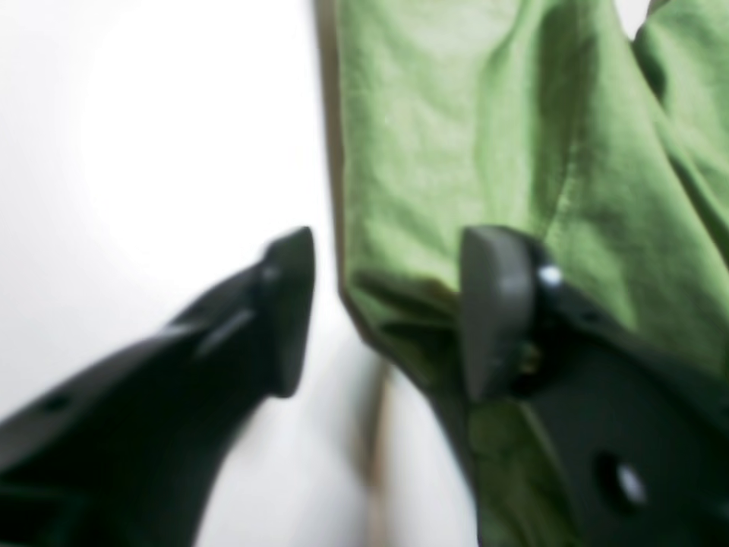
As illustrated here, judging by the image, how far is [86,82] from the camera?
0.122m

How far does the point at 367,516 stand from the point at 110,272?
0.362ft

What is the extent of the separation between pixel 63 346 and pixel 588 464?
0.127 metres

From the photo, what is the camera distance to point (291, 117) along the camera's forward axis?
0.475ft

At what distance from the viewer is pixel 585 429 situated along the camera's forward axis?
2.93 inches

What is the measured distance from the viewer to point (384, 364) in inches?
5.60

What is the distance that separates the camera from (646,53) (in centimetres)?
23.1

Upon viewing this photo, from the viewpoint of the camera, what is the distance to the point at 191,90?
0.437 feet

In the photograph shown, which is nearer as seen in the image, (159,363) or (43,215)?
(159,363)

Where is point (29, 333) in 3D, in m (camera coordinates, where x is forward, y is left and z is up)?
(0.109, 0.084, -0.015)

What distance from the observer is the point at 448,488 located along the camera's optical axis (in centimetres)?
15.1

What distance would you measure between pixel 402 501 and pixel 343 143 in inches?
4.99

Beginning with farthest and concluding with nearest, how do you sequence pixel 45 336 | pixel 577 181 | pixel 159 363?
pixel 577 181 → pixel 45 336 → pixel 159 363

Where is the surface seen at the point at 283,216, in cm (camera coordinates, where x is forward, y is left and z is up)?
(14.0, 2.6, 1.9)

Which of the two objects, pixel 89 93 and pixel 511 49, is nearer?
pixel 89 93

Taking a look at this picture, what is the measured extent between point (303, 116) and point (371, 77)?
0.027 meters

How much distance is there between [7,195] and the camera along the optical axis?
112mm
